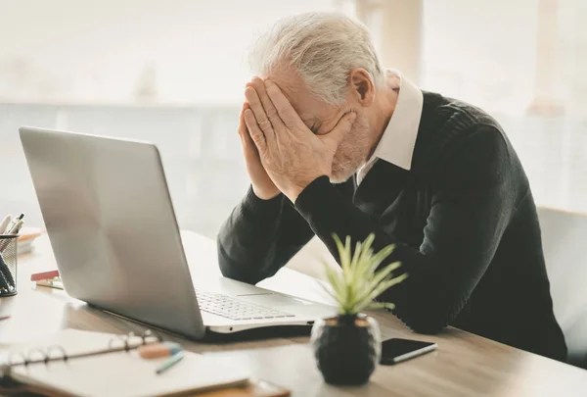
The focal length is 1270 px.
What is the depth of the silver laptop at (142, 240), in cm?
151.7
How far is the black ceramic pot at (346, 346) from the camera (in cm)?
130.2
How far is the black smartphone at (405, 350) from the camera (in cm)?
143.9
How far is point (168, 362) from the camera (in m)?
1.299
